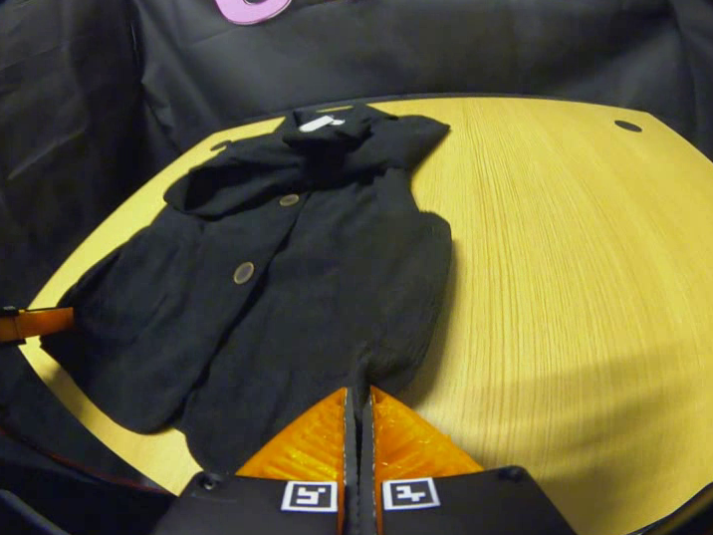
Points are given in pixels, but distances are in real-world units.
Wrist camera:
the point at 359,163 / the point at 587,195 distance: 250 mm.
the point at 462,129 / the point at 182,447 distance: 557 mm.
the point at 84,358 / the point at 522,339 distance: 384 mm.
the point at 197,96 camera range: 845 mm.
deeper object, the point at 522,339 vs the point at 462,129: The point at 462,129.
